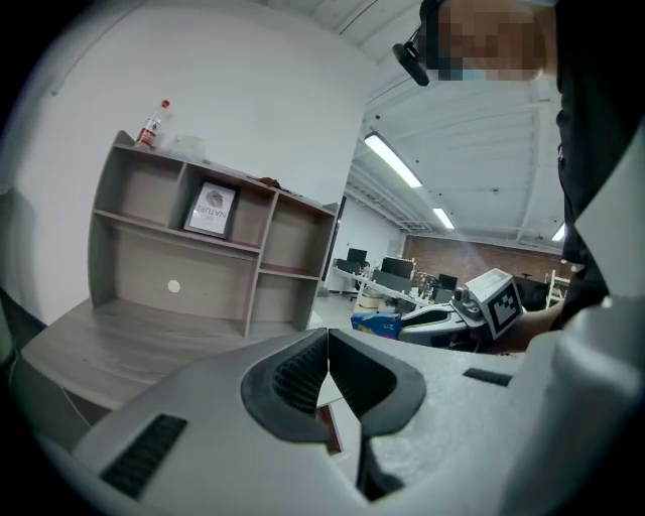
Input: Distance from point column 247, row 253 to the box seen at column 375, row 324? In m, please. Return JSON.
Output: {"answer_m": 0.5}
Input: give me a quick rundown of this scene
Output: Fisheye view from a gripper in an office-like room, with its dark jaws at the bottom centre. On the left is a greyish wooden desk with a shelf unit against a white wall. On the right, a person in dark clothing is partly in view, with monitors, ceiling lights and a brick wall further back.
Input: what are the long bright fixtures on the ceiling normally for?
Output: They're normally used to light up the room.
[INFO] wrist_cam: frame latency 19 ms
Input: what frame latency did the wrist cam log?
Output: 19 ms
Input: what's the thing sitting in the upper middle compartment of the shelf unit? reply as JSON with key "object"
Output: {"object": "framed picture"}
